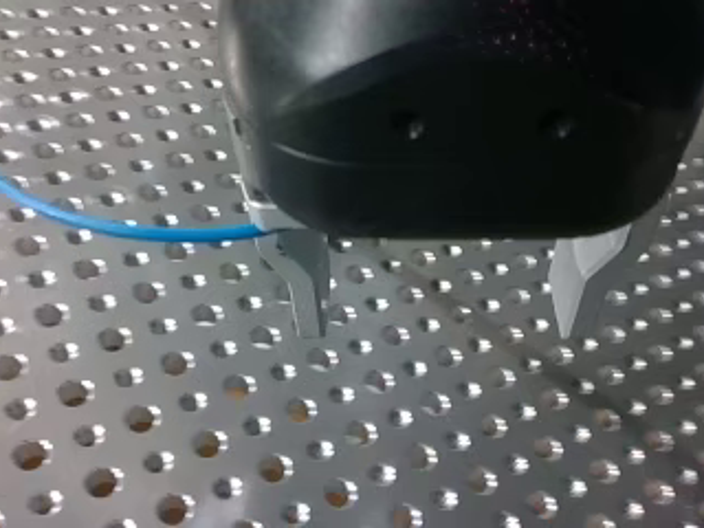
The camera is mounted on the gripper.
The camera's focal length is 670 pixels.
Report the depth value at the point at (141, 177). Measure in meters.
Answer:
0.248 m
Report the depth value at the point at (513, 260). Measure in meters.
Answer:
0.264 m
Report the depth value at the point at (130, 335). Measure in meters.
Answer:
0.207 m
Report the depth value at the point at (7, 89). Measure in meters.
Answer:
0.263 m
